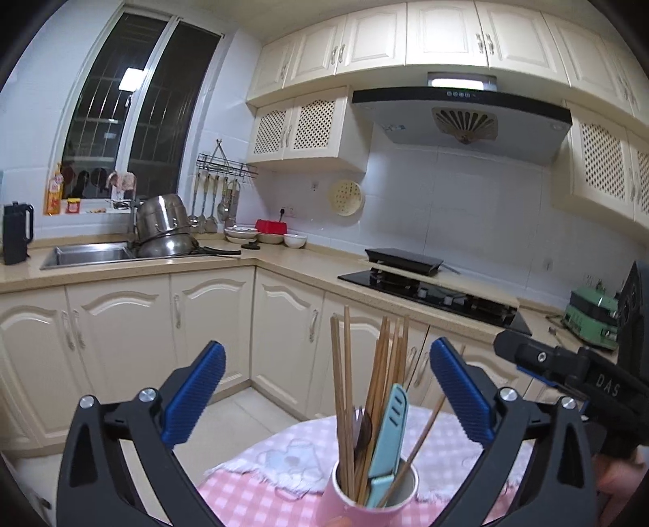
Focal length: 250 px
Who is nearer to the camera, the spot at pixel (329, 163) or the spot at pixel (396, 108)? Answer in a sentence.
For the spot at pixel (329, 163) versus the spot at pixel (396, 108), closer to the camera is the spot at pixel (396, 108).
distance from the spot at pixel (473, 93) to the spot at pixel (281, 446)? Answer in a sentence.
The straight-line distance between the spot at pixel (473, 93) and the spot at pixel (281, 446) is 42.8 in.
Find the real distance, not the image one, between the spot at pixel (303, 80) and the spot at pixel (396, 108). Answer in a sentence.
The Euclidean distance from the spot at pixel (303, 80) to the spot at pixel (396, 108) measures 24.0 in.
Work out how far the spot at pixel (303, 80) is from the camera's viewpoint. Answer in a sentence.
Measured from the camera, the spot at pixel (303, 80) is 42.2 in away.
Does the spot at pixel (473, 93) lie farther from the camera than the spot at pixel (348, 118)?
No.
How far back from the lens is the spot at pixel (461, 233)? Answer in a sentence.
The z-distance from the camera to the spot at pixel (461, 233) is 44.4 in.
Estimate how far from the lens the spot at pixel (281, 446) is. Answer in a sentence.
Measured from the camera, the spot at pixel (281, 446) is 11.2 in away.
